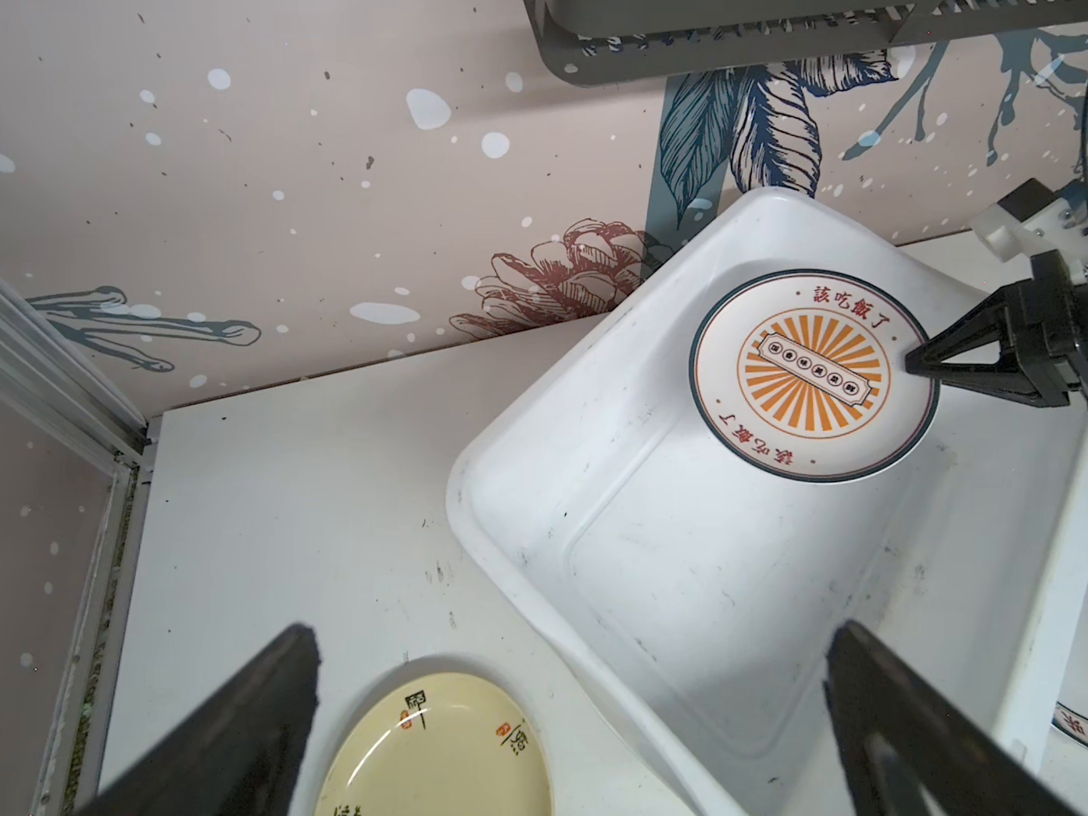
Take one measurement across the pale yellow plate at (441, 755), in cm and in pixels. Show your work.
Physical span ≈ 13.5 cm
Opposite edges: (340, 749), (542, 749)
Span in pixels = 542 − 340 = 202 px
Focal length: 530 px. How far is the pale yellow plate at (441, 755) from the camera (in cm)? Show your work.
Distance from the camera = focal length × physical span / span in pixels = 530 × 13.5 / 202 = 35.4 cm
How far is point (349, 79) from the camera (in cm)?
37.1
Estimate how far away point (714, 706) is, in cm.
37.9
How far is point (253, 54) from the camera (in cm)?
34.1
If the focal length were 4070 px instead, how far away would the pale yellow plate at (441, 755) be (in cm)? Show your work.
Distance from the camera = focal length × physical span / span in pixels = 4070 × 13.5 / 202 = 272.0 cm
